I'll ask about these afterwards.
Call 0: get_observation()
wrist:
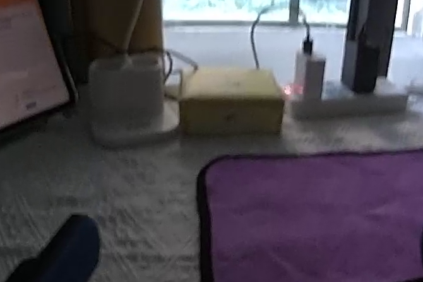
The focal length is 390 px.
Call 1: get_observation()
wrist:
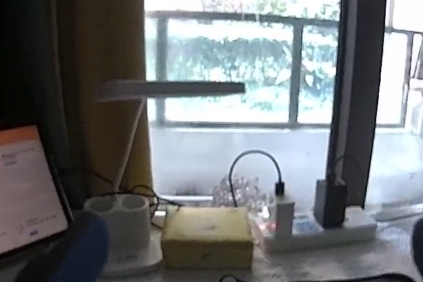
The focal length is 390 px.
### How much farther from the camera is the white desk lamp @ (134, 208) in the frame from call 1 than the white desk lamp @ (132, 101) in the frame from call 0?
0.075 metres.

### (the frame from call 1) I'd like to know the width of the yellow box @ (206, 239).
0.116 metres.

